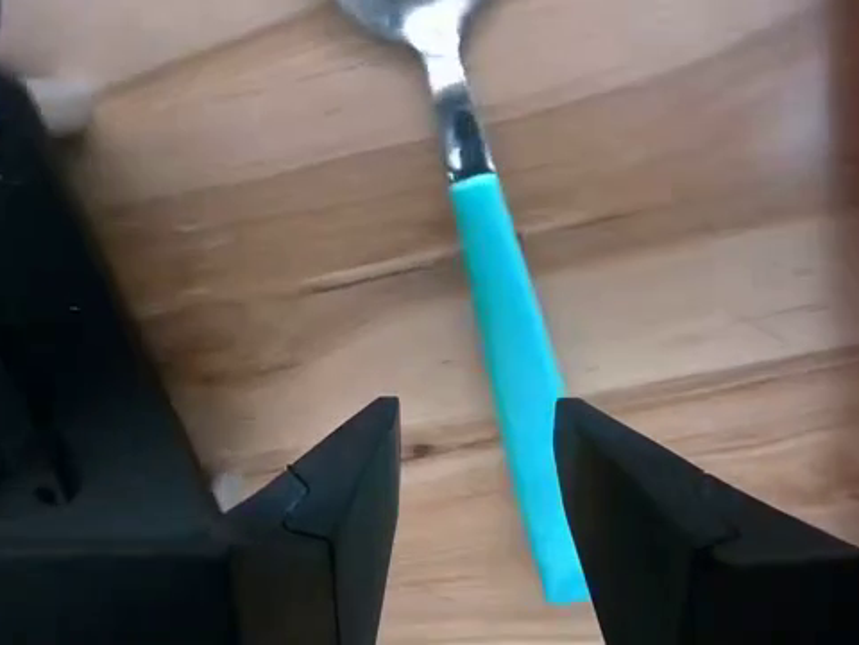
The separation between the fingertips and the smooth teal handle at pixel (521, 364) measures 3.4 centimetres.
